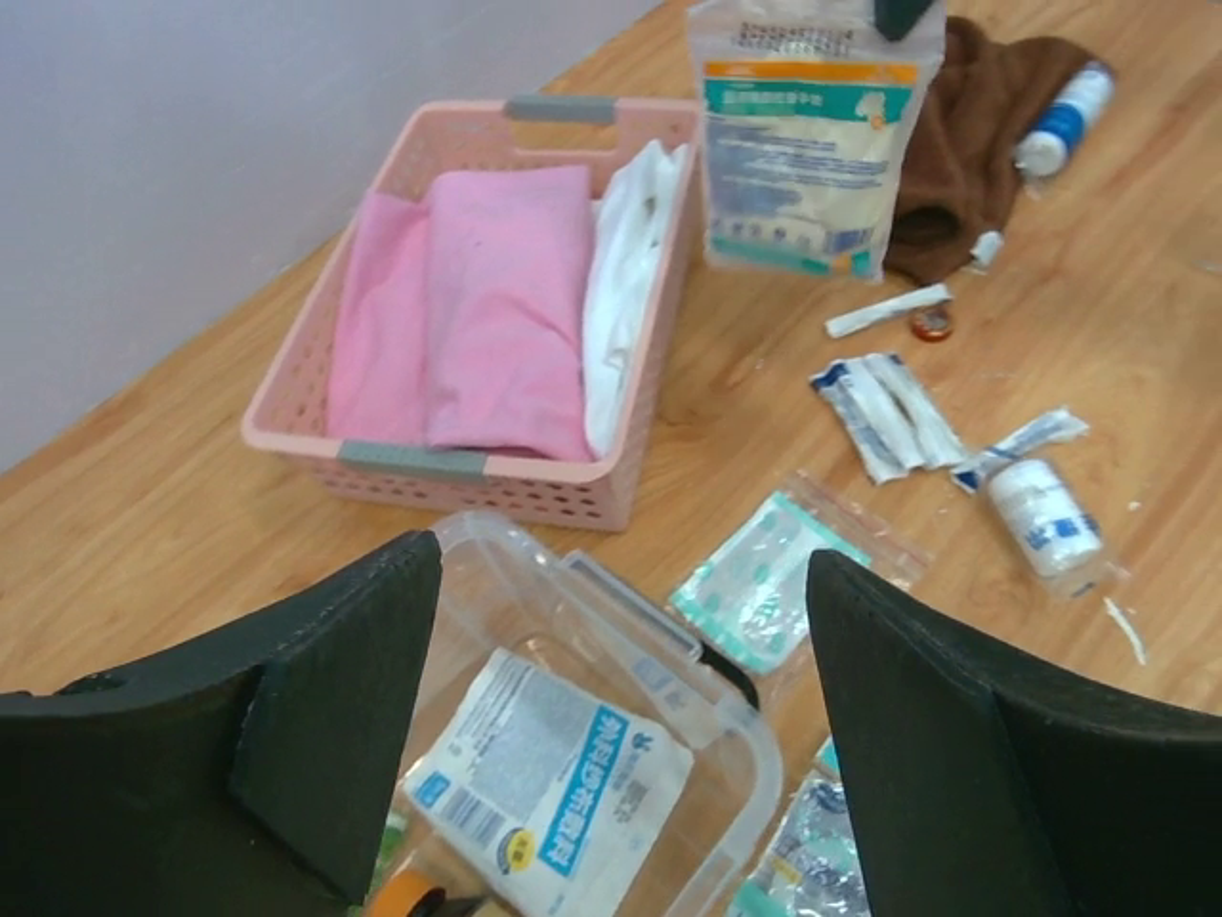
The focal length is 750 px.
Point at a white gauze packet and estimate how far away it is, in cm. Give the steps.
Pixel: (554, 788)
Edges: (439, 735), (650, 851)
Apparent size = √((650 - 439)² + (851 - 735)²) = 241 px
Physical size ≈ 11.2 cm
Depth = focal length × physical size / apparent size = 750 × 11.2 / 241 = 34.9 cm
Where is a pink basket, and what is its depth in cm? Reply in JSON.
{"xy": [464, 134], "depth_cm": 53.1}
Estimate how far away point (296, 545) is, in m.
0.450
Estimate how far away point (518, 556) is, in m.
0.298
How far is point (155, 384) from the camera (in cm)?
54.0
